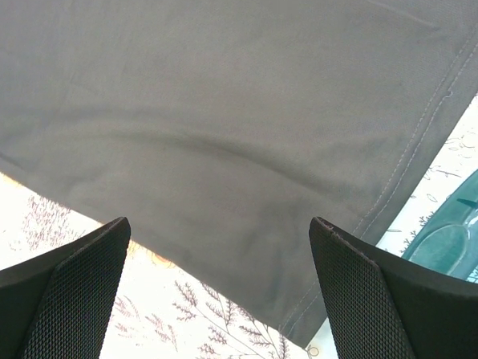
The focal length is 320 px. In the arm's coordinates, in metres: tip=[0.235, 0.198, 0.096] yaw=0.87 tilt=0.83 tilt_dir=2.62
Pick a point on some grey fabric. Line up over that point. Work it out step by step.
Grey fabric: at (216, 116)
Where the gripper would land: (242, 203)
Gap right in the picture ~ -0.019 m
Gap up in the picture ~ 0.063 m
Picture right, in the arm's axes = (cos(yaw), sin(yaw)) = (cos(0.87), sin(0.87)) = (0.645, 0.764)
Picture up, in the arm's axes = (-sin(yaw), cos(yaw)) = (-0.764, 0.645)
Move = gap right * picture right + gap up * picture up = -0.019 * (0.645, 0.764) + 0.063 * (-0.764, 0.645) = (-0.060, 0.026) m
Goal = tip + move = (0.235, 0.198) + (-0.060, 0.026) = (0.175, 0.224) m
Distance to move = sqrt((-0.060)**2 + 0.026**2) = 0.065 m
Already lined up (within 0.02 m)? 0.065 >= 0.02, so no
